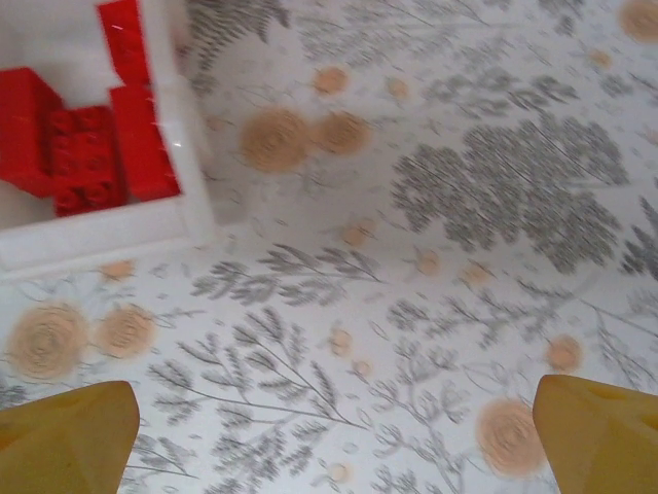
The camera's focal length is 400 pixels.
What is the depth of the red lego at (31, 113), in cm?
22.0
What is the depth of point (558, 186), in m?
0.254
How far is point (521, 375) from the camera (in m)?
0.226
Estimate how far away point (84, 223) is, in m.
0.191
